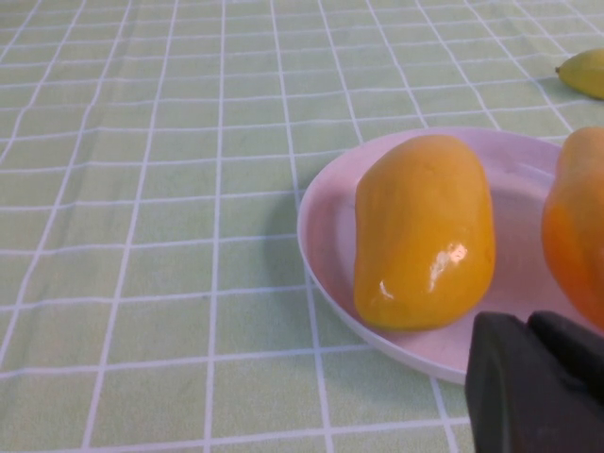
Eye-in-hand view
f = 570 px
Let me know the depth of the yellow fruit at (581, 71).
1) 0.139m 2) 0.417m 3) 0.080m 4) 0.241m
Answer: 2)
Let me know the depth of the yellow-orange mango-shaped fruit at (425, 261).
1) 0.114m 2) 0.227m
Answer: 2)
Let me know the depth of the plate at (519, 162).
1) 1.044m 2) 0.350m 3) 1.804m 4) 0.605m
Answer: 2)
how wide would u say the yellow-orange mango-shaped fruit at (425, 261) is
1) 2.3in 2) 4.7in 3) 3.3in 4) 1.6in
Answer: 1)
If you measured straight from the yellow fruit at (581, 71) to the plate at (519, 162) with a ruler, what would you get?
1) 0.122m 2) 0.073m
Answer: 1)
